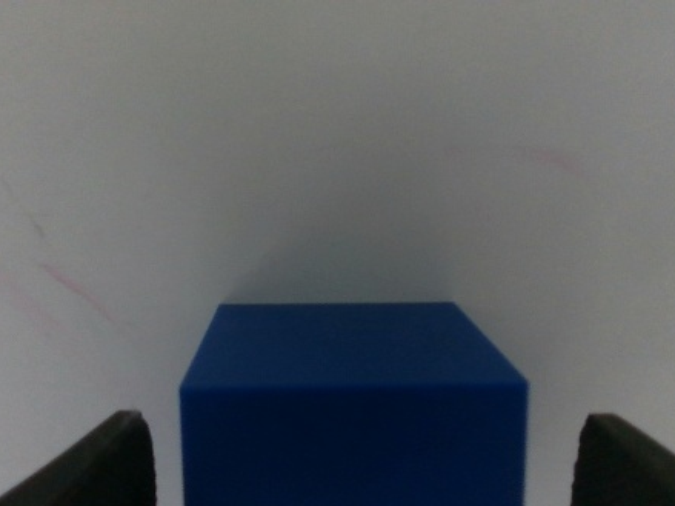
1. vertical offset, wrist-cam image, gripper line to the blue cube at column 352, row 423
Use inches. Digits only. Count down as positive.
-0.6
